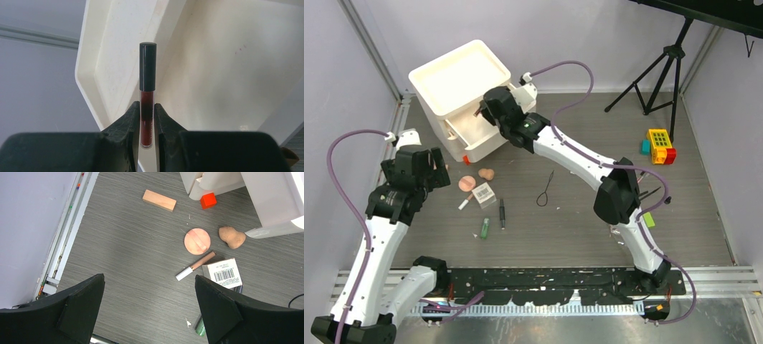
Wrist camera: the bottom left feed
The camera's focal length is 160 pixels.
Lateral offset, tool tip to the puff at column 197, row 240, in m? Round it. Right 0.10 m
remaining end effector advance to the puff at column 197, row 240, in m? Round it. Roughly 0.17 m
